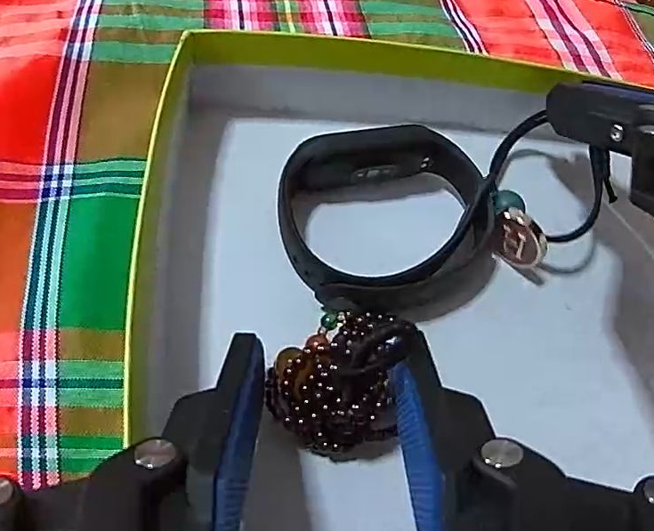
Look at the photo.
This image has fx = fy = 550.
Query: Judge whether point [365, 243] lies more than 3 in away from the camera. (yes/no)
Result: Yes
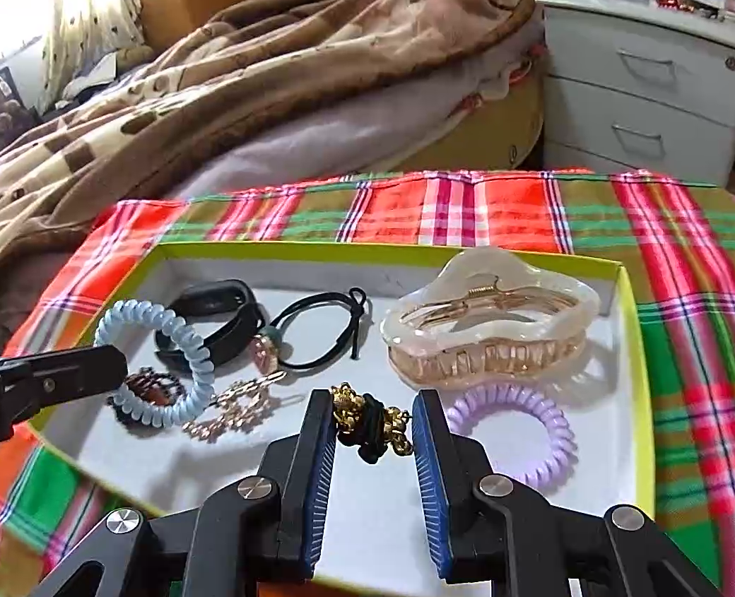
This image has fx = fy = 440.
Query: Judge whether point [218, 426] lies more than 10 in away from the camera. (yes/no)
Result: No
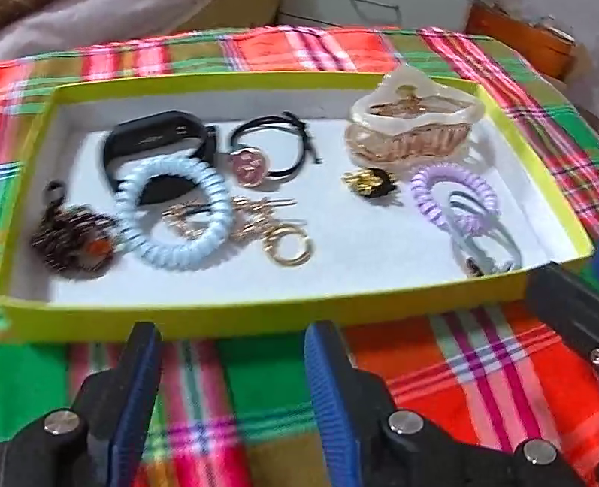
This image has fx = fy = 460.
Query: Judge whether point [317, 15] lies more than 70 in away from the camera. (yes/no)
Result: No
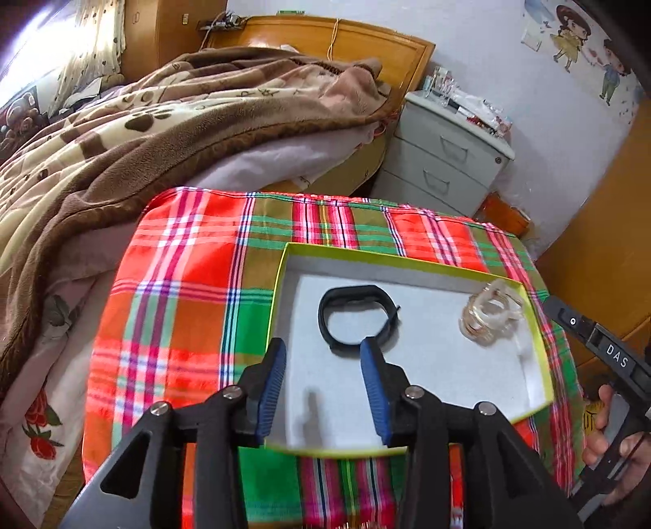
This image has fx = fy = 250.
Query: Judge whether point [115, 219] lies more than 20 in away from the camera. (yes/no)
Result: No
